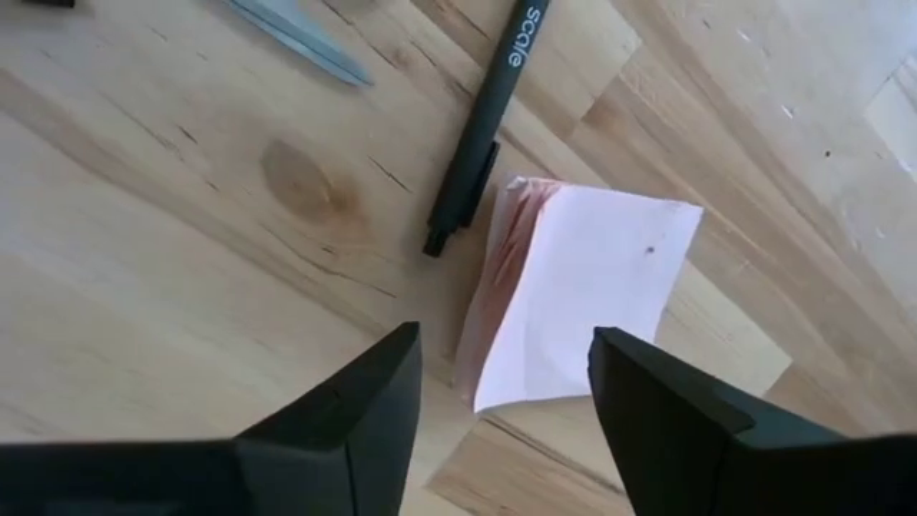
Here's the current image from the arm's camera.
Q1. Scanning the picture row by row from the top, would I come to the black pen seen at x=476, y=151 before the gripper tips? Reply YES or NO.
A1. YES.

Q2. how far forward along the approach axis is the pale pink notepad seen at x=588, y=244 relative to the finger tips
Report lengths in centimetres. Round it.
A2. That'd be 4 centimetres.

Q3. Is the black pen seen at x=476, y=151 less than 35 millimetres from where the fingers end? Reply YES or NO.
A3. NO

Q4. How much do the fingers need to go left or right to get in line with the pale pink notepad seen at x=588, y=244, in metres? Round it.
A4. Roughly 0.03 metres right.

